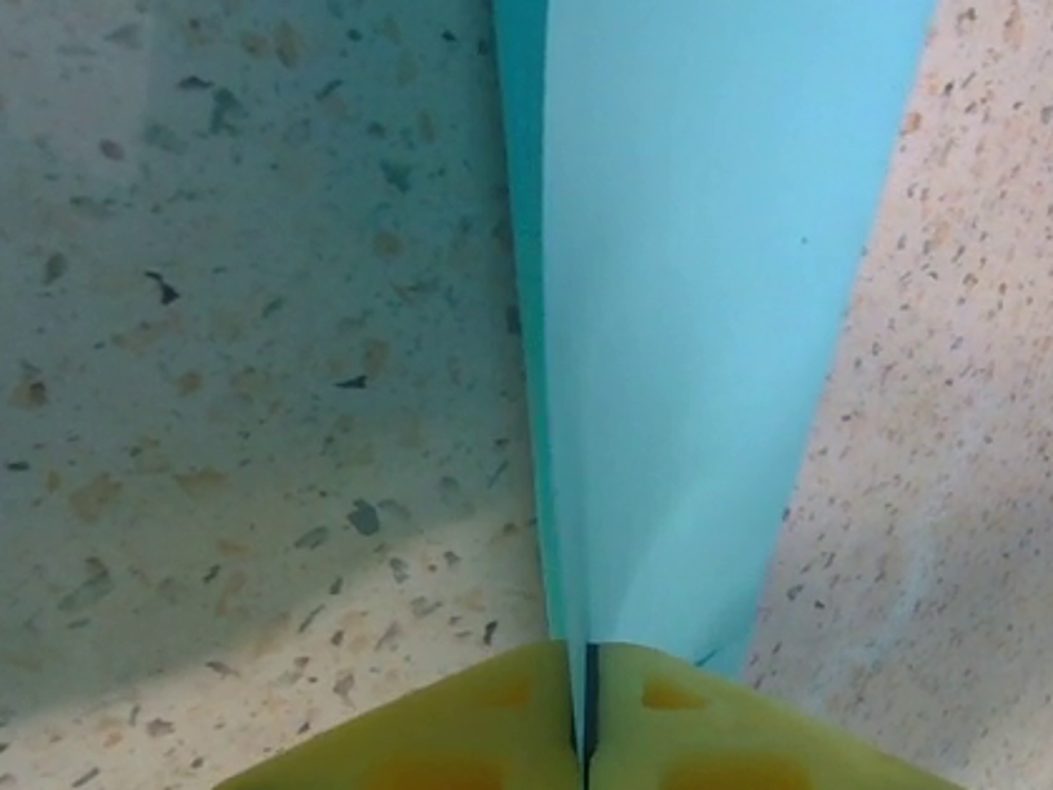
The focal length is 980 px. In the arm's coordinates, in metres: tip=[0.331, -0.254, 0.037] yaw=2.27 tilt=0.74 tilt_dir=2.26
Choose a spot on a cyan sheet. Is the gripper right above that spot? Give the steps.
Cyan sheet: pixel (713, 237)
Where the gripper would land: (430, 556)
Offset right in the picture ≈ 0.041 m
Offset up in the picture ≈ 0.030 m
Picture right, in the arm's axes = (cos(yaw), sin(yaw)) = (cos(2.27), sin(2.27)) = (-0.644, 0.765)
Picture up, in the arm's axes = (-sin(yaw), cos(yaw)) = (-0.765, -0.644)
Move = offset right * picture right + offset up * picture up = 0.041 * (-0.644, 0.765) + 0.030 * (-0.765, -0.644) = (-0.049, 0.012) m
New position = tip + move = (0.331, -0.254) + (-0.049, 0.012) = (0.282, -0.242) m
Length of the move = sqrt((-0.049)^2 + 0.012^2) = 0.050 m
Lined up (within 0.02 m)? 0.050 >= 0.02, so no
